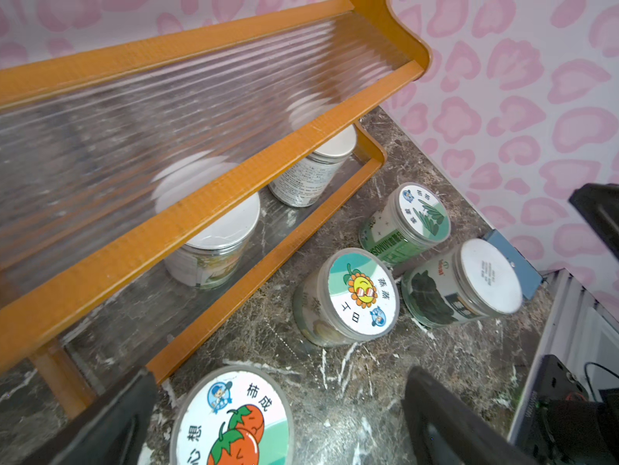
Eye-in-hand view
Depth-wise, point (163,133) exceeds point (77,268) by 0.053 m.
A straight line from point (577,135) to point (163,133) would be 0.654 m long.
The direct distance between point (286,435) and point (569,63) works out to 0.647 m.
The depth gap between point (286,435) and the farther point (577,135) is 0.322 m.
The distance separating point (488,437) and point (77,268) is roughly 0.161 m.
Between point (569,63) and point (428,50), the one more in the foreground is point (428,50).
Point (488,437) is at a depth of 0.070 m.
